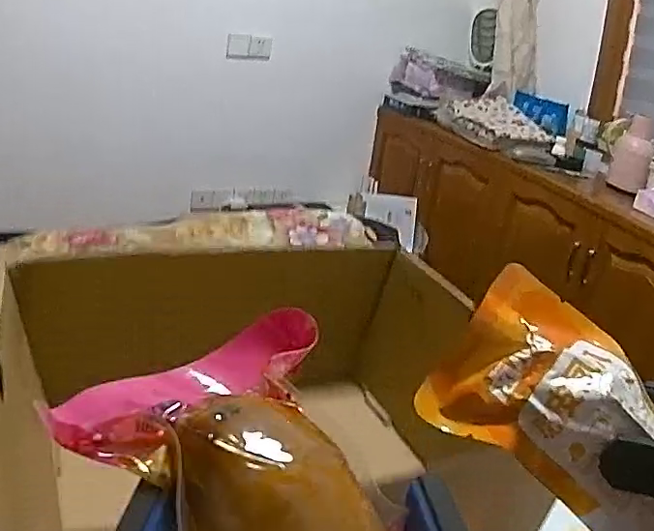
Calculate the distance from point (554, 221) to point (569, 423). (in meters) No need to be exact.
1.59 m
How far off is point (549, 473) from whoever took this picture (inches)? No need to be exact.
7 in
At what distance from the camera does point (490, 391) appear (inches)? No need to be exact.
7 in
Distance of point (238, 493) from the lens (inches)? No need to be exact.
4 in
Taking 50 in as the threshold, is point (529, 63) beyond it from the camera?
yes
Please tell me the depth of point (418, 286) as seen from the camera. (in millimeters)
458 mm
